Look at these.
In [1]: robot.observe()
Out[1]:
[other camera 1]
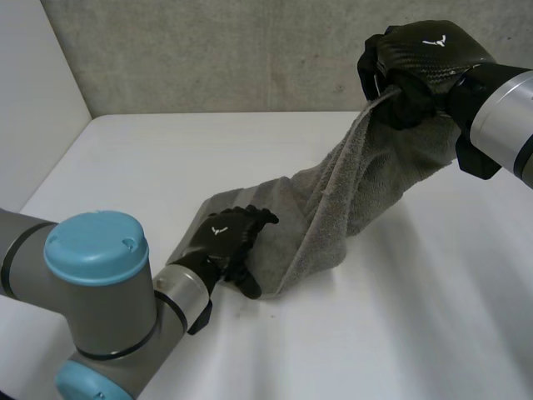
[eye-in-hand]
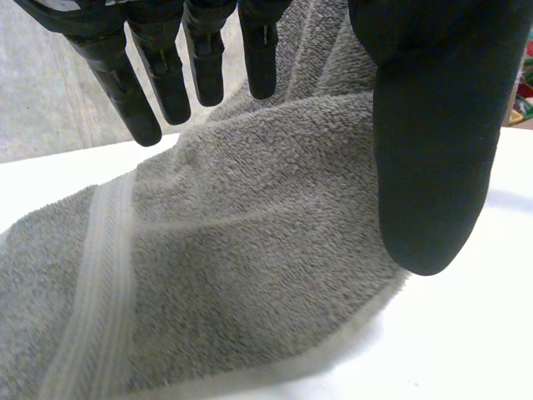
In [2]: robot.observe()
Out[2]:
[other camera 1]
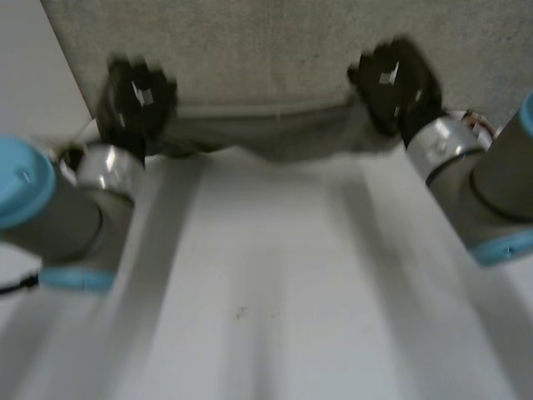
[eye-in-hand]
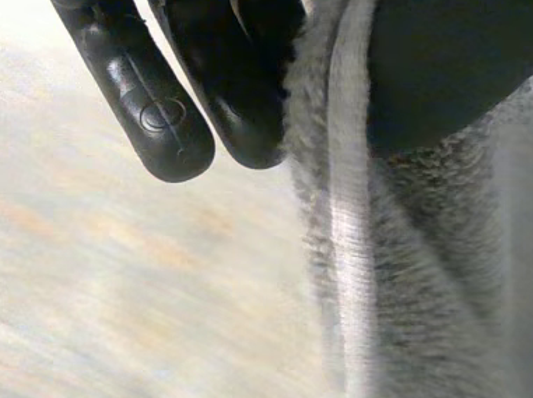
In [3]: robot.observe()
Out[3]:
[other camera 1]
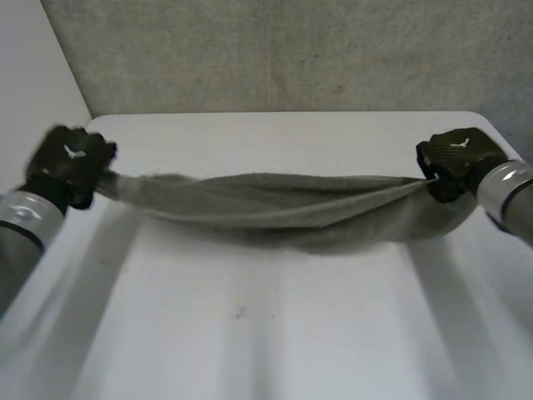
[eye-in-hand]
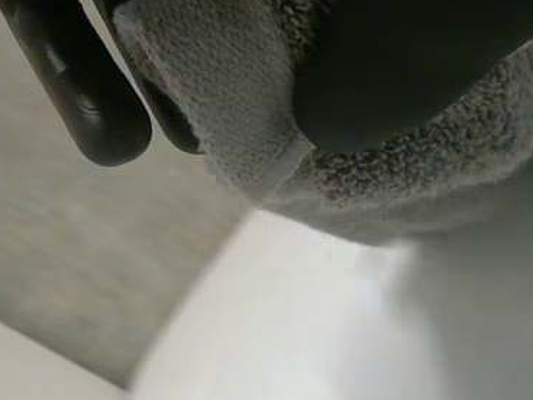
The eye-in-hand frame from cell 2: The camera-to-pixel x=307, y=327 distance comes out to 605 mm.
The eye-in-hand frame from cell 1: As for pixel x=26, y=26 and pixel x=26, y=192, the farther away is pixel x=26, y=26.
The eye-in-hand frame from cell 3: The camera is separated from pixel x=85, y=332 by 685 mm.
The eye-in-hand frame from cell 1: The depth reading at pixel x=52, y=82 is 580 mm.
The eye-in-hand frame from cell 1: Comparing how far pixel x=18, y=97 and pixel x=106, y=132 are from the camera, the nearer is pixel x=18, y=97.
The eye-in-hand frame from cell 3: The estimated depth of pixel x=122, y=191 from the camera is 663 mm.
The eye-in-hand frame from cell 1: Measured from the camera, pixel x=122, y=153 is 609 mm away.
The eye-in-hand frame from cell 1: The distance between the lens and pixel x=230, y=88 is 787 mm.
